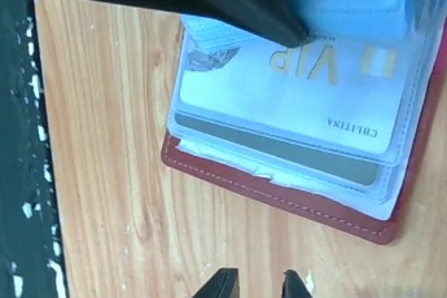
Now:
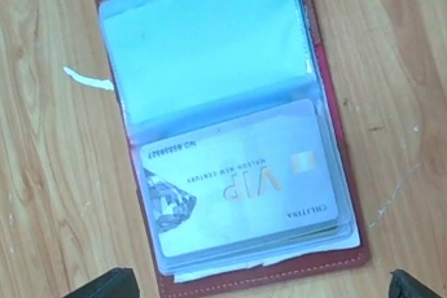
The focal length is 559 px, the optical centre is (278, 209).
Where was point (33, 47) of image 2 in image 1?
[172, 55]
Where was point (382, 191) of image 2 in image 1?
out of view
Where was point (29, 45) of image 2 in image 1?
[168, 52]
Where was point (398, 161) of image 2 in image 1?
out of view
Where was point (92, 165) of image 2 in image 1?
[220, 220]
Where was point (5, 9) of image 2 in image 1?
hidden
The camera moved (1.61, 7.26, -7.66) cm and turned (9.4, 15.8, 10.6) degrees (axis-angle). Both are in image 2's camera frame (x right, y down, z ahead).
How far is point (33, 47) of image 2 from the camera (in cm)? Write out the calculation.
Same point in image 1: (172, 55)
Lens distortion: small
Corrected for the turn = (172, 55) rotated by (-9.4, -15.8, -10.6) degrees = (-16, 178)
Parallax in y = 178 − 47 = 131 px
Pixels from centre = 178 − 209 = -31 px
Depth = (focal length × move down − pixels from centre × move ahead) / parallax = (559 × 7.26 − (-31) × (-7.66)) / 131 = (4058.34 − 237.46) / 131 = 3820.88 / 131 = 29.2 cm
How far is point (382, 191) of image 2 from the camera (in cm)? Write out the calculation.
Same point in image 1: out of view, so can't triangulate
Depth by eye ≈ 25.0 cm
